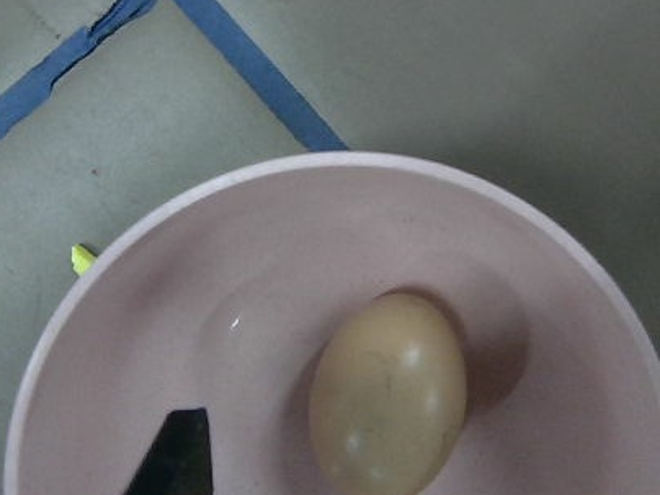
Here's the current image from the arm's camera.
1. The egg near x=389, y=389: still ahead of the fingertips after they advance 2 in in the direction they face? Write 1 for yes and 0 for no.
0
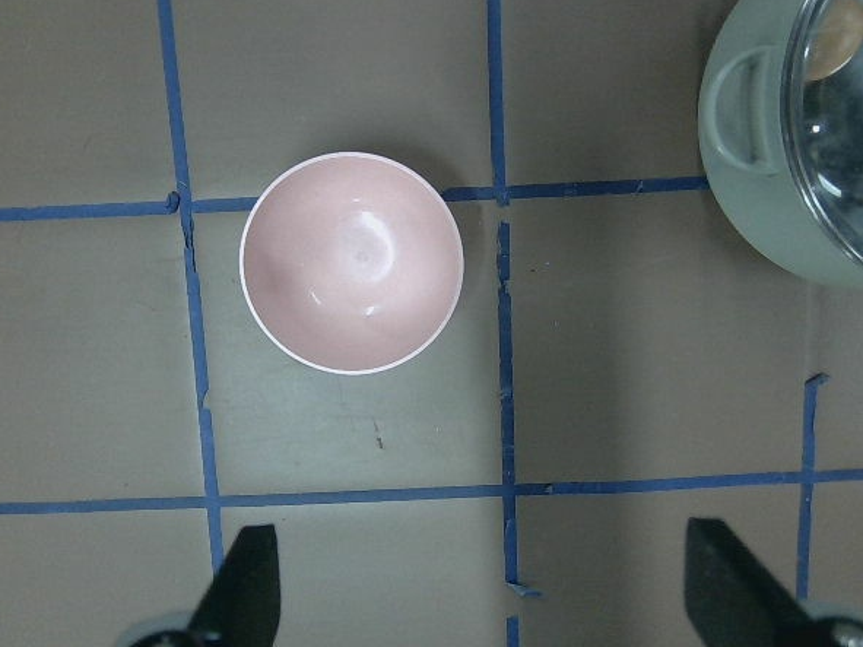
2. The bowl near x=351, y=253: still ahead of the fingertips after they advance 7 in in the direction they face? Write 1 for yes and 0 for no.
1
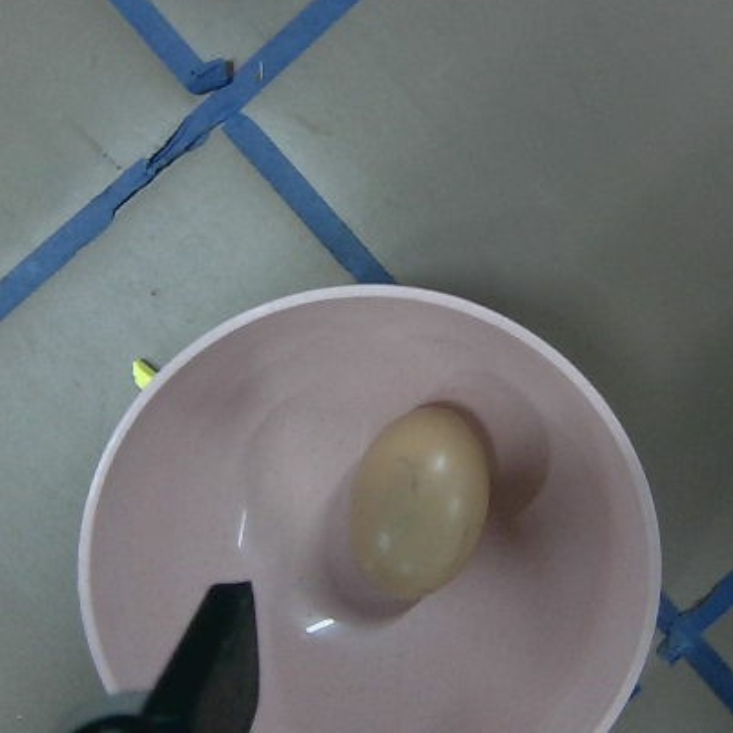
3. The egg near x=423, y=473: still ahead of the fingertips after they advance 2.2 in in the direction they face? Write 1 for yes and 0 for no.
1
